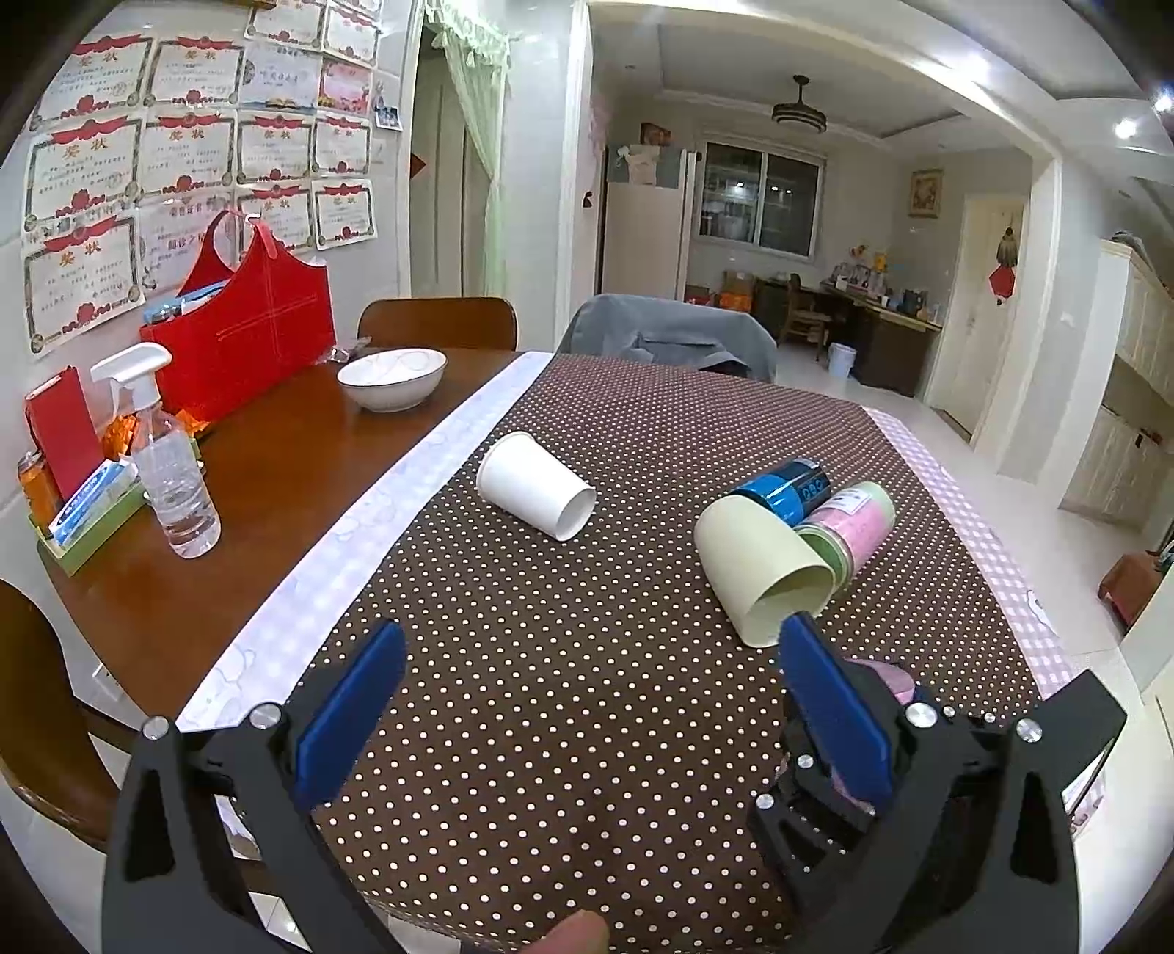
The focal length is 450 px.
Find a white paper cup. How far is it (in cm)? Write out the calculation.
Position in the image: (536, 485)
Edge pixels: (486, 455), (589, 517)
Size in pixels = √((589 − 486)² + (517 − 455)²) = 120 px
Actual size ≈ 10.5 cm
Distance = focal length × actual size / size in pixels = 450 × 10.5 / 120 = 39.4 cm
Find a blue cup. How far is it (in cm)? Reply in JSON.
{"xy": [786, 489], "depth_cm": 36.4}
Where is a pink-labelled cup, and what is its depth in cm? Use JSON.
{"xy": [855, 525], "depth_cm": 32.3}
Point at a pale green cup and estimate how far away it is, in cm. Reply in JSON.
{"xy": [764, 562], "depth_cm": 27.6}
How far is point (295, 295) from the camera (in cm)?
69.0
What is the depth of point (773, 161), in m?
3.622
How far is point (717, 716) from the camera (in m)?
0.250
